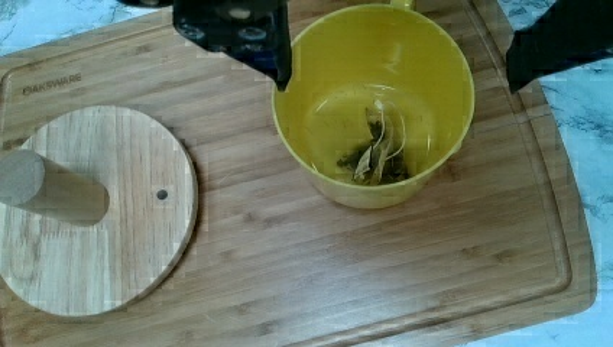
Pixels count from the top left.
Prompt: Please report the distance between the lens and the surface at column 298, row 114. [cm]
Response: 29.4 cm

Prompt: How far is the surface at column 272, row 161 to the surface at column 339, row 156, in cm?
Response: 4.8 cm

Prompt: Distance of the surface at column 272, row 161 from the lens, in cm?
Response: 31.8 cm

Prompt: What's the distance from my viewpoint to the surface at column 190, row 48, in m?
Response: 0.353 m

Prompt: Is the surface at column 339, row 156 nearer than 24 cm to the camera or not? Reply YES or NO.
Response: NO

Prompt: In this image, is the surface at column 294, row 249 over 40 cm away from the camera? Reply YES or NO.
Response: NO

